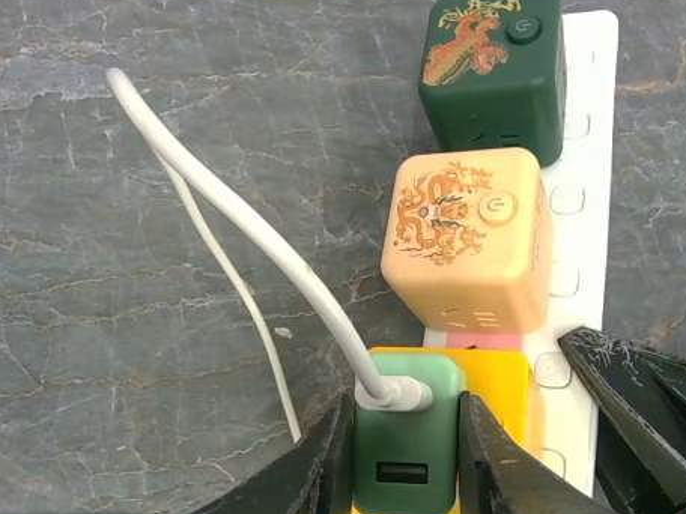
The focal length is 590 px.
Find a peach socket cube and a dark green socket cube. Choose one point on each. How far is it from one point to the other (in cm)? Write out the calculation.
Peach socket cube: pixel (467, 239), depth ≈ 21.2 cm
Dark green socket cube: pixel (497, 68), depth ≈ 23.3 cm
Gap across the image ≈ 7.3 cm
Depth gap = 23.3 - 21.2 = 2.1 cm
Straight-line distance = sqrt(gap across the image^2 + depth gap^2) = sqrt(7.3^2 + 2.1^2) = 7.6 cm
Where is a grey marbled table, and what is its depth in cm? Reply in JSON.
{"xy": [63, 280], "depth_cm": 23.5}
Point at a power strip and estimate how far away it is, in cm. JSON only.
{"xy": [588, 146], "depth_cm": 27.8}
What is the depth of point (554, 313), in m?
0.256
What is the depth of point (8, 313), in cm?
22.5
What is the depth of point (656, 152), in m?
0.397
